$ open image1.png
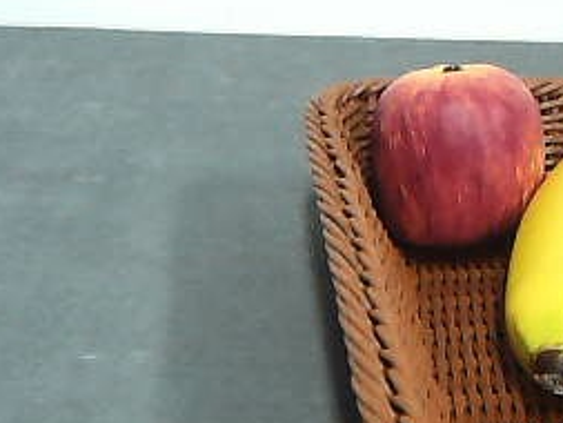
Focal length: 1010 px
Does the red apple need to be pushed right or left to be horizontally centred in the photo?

left

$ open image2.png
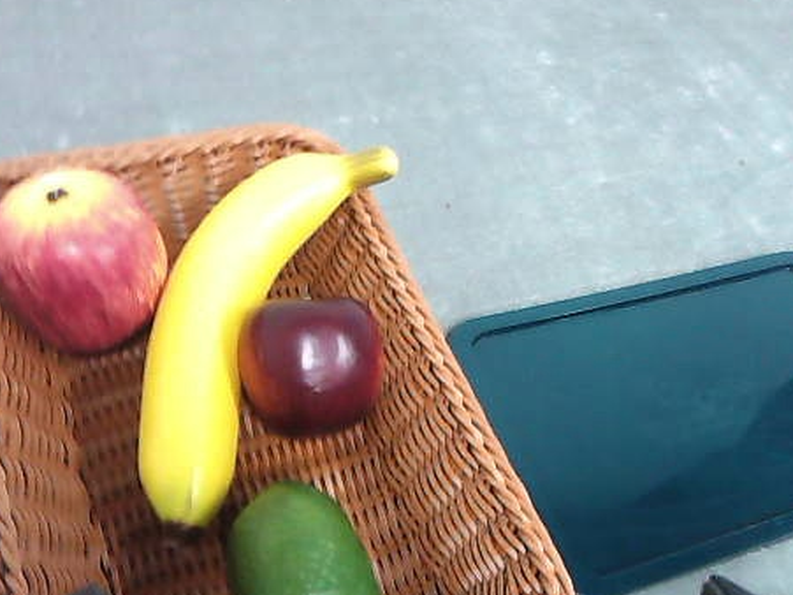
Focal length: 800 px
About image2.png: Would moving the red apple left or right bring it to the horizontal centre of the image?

right

